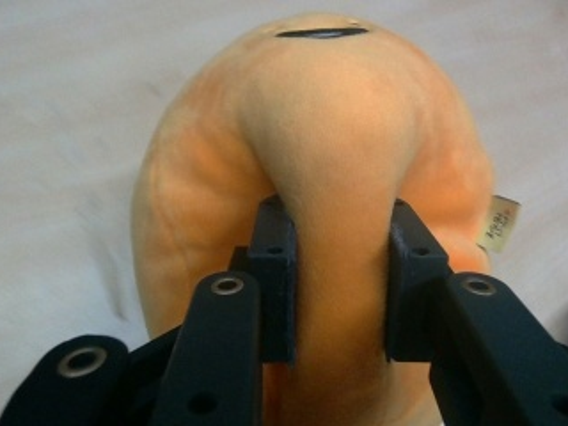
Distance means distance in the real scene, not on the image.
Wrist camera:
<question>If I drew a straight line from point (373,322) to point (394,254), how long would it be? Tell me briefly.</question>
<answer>~0.016 m</answer>
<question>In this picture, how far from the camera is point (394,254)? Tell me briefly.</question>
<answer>Depth: 0.083 m.</answer>
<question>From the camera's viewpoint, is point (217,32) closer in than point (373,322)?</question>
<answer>no</answer>
